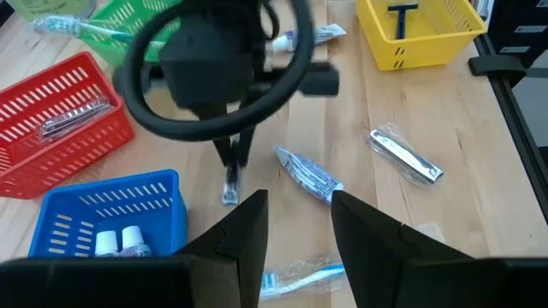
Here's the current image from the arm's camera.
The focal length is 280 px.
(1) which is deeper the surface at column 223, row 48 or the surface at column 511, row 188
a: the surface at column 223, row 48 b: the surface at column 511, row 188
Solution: b
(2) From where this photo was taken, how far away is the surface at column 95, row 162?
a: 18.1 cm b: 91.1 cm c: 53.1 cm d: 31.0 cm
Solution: d
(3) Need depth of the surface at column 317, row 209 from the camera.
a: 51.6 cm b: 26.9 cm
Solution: b
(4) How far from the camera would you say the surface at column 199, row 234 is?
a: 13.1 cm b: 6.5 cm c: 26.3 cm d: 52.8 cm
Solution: c
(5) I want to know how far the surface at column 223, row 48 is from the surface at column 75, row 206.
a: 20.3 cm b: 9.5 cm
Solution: a
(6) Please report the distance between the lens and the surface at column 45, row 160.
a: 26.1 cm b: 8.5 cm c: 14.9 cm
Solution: a
